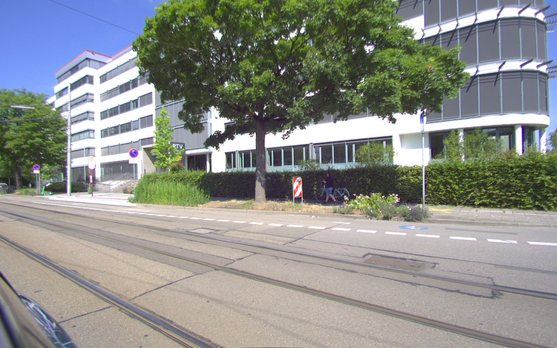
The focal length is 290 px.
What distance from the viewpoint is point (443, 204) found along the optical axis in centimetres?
1183

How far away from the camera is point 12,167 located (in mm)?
41532

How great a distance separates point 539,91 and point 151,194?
2359cm

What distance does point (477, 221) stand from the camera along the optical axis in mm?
8270

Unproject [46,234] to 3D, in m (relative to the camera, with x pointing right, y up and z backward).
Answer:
(-6.31, -1.65, -8.04)

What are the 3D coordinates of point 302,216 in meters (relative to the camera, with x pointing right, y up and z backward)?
(1.05, -1.56, -10.73)

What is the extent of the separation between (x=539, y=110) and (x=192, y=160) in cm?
3290

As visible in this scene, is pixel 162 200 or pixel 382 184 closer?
pixel 382 184

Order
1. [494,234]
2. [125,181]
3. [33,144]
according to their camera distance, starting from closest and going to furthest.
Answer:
[494,234] → [33,144] → [125,181]

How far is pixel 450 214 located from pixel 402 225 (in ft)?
8.43

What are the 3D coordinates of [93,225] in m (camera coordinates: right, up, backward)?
(-5.90, -1.68, -9.46)

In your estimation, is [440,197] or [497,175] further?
[440,197]

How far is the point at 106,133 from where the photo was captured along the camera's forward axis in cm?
4971

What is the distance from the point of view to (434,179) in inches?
459

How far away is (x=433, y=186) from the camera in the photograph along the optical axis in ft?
39.3

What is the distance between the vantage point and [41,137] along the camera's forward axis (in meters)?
35.1

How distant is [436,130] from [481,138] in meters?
4.80

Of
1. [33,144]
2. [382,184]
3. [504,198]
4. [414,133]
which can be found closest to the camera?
[504,198]

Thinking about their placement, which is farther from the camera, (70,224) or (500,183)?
(500,183)

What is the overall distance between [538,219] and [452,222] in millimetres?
2153

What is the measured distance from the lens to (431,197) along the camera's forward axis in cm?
1210

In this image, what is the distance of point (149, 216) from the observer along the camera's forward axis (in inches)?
453

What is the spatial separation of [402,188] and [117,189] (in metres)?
32.0
